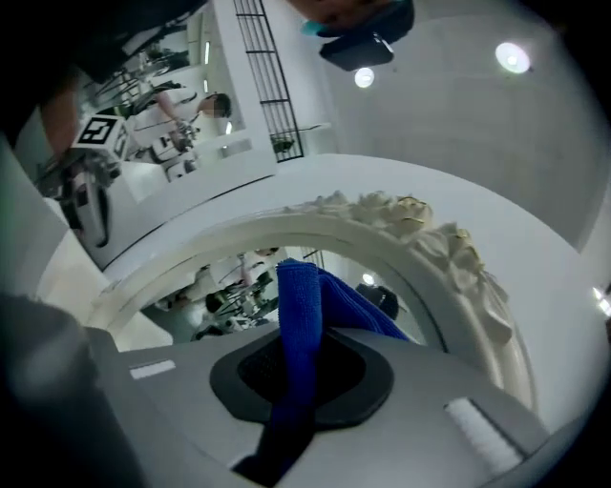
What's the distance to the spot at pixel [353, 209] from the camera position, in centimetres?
around 17.9 centimeters
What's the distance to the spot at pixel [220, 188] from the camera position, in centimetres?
around 100.2 centimeters
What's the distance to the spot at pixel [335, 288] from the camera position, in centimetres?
around 9.7 centimeters
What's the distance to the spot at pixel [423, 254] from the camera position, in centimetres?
around 10.3 centimeters
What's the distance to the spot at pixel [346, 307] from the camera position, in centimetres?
around 9.5 centimeters
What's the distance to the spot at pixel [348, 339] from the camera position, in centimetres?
around 7.1 centimeters
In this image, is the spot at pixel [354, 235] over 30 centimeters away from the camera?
no
